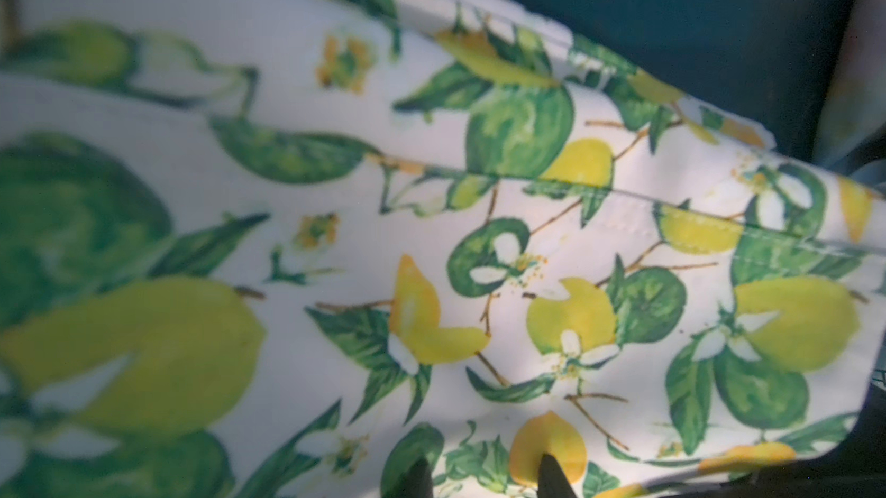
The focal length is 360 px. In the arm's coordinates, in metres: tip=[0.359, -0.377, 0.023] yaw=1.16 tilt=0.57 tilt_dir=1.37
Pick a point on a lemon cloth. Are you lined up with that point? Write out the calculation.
Lemon cloth: at (366, 231)
Going straight down, the gripper lands at: (488, 448)
Gap right in the image ≈ -0.022 m
Gap up in the image ≈ 0.059 m
Image right, in the arm's axes = (cos(yaw), sin(yaw)) = (cos(1.16), sin(1.16)) = (0.399, 0.917)
Image up, in the arm's axes = (-sin(yaw), cos(yaw)) = (-0.917, 0.399)
Move = gap right * image right + gap up * image up = -0.022 * (0.399, 0.917) + 0.059 * (-0.917, 0.399) = (-0.063, 0.003) m
New position = tip + move = (0.359, -0.377) + (-0.063, 0.003) = (0.296, -0.374) m
Length of the move = sqrt((-0.063)^2 + 0.003^2) = 0.063 m
Lined up (within 0.02 m)? 0.063 >= 0.02, so no
